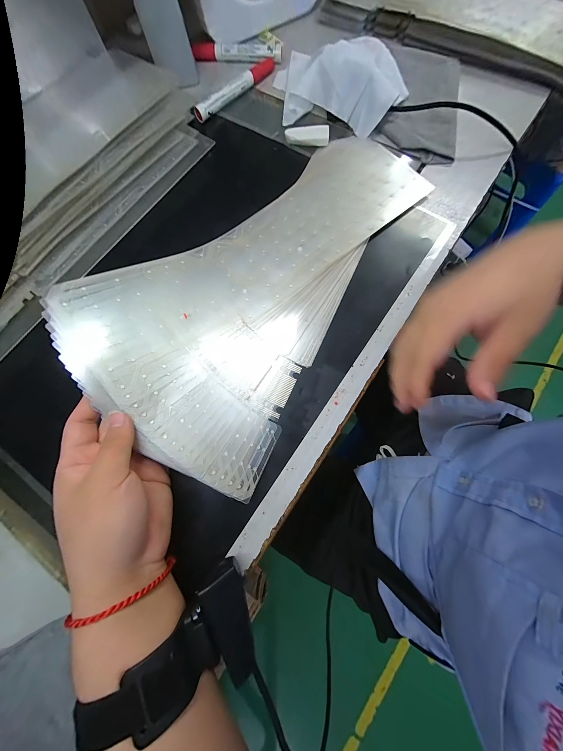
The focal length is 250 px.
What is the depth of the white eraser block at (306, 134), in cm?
31.5
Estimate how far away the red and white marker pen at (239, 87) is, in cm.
34.2
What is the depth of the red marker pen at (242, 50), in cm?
35.5
